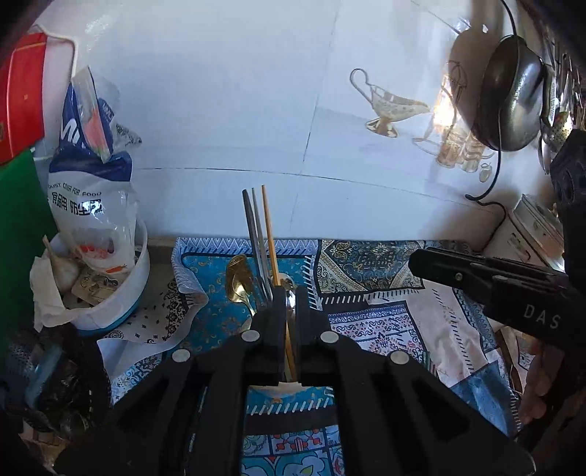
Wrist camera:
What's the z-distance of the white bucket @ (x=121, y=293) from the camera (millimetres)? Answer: Depth: 192 mm.
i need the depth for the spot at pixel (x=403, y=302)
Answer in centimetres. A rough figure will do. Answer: Close to 38 cm.
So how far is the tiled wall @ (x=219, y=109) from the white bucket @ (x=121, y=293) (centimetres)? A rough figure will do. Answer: Estimated: 24 cm.
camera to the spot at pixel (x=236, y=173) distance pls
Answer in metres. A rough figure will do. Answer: It's roughly 0.28 m from the lens.
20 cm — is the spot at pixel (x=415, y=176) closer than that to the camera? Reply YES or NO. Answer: NO
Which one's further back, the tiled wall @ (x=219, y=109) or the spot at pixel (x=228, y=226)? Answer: The spot at pixel (x=228, y=226).
